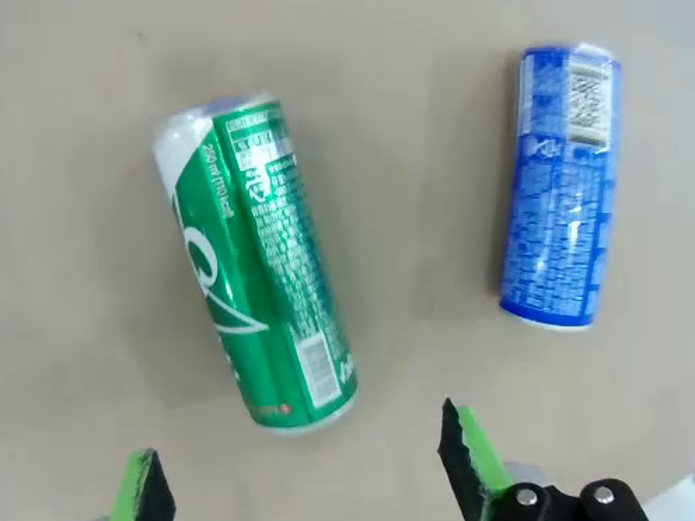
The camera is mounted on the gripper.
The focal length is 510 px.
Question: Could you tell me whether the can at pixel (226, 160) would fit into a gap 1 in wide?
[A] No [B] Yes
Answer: A

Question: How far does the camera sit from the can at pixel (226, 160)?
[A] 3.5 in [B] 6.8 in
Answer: B

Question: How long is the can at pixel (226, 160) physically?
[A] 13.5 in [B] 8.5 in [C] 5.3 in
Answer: C

